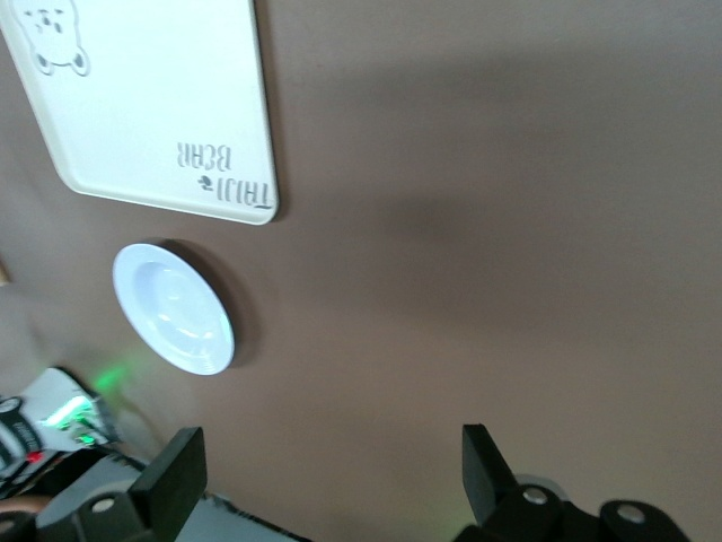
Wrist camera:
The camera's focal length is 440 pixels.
How far is the surface at [566, 150] located from the surface at [428, 321]?
21.8 cm.
The surface at [490, 263] or the surface at [165, 112], which one's closer?
The surface at [490, 263].
what depth is the surface at [148, 195] at
57.6 cm.
Could you estimate how far the surface at [191, 53] is from the camera?
44.3 cm.
